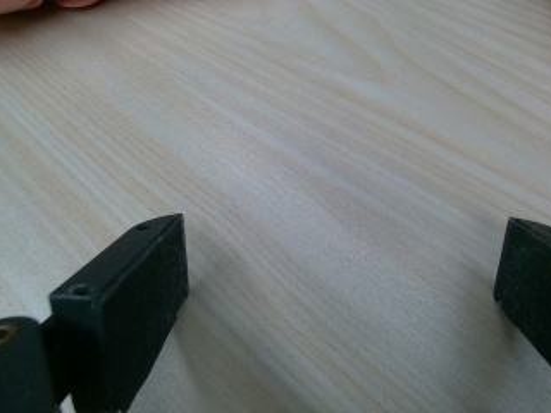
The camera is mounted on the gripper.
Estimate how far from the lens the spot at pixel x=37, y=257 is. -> 4.4 in
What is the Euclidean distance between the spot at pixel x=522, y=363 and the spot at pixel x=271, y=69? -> 4.9 in
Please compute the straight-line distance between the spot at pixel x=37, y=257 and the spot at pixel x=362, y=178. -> 3.9 in
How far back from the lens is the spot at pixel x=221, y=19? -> 6.3 in
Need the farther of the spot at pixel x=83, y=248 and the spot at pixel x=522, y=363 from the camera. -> the spot at pixel x=83, y=248
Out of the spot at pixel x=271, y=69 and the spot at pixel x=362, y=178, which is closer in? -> the spot at pixel x=362, y=178
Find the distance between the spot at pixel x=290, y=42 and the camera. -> 5.9 in
